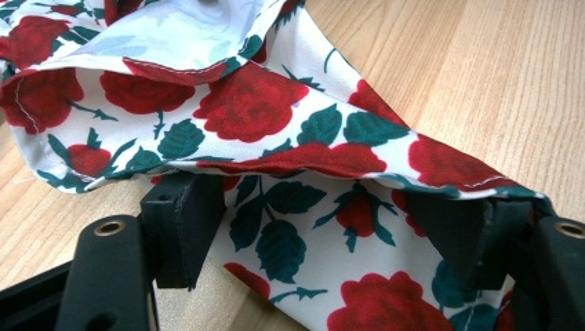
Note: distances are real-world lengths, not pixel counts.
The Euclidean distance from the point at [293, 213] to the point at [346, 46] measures 8.8 centimeters.
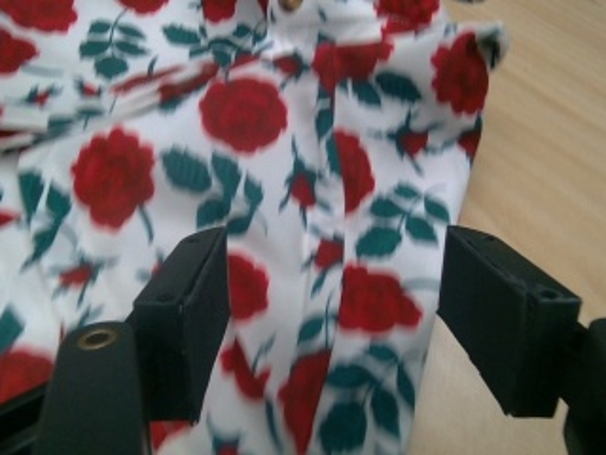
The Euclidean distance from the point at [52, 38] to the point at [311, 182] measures 14.3 centimeters.
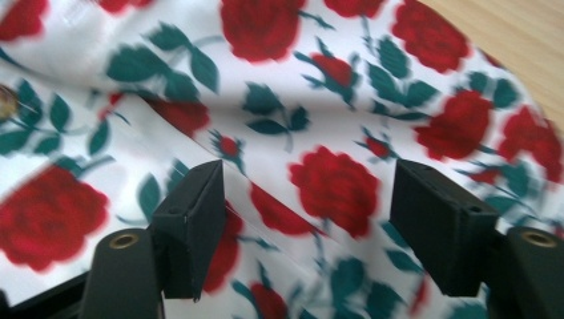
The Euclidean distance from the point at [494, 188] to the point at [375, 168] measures 5.6 centimeters.
